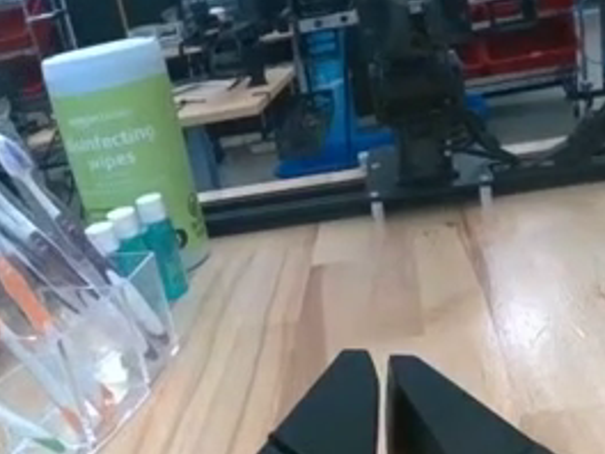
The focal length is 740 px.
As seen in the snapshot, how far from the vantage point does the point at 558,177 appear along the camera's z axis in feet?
2.402

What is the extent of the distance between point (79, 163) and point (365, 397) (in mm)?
619

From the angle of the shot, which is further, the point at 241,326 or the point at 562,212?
the point at 562,212

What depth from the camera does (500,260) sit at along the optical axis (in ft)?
1.948

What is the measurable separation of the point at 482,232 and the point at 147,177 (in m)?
0.301

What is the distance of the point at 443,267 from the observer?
1.982 ft

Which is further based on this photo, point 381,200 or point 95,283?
point 381,200

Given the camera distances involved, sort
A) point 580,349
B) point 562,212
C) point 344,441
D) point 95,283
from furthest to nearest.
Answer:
point 562,212 > point 95,283 > point 580,349 > point 344,441

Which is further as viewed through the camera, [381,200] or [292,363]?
[381,200]

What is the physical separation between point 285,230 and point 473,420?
682mm

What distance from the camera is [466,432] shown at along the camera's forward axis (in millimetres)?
77

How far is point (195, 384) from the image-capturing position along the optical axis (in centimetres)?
49.8

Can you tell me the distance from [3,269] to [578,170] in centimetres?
54.2

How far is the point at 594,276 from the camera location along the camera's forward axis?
0.536 metres

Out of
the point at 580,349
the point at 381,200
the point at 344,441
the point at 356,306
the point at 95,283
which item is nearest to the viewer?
the point at 344,441

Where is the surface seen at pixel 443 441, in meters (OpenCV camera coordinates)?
(0.014, 0.022, 0.075)

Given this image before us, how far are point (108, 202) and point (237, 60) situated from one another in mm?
1774

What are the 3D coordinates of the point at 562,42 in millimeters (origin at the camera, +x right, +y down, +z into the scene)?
(1375, -975, 3951)

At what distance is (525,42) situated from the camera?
13.058 feet

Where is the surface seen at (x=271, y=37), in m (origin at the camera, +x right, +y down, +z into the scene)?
(-0.102, -0.616, 2.447)

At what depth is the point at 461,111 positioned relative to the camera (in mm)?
725

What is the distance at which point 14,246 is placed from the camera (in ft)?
1.459

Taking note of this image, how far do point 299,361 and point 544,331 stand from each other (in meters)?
0.162
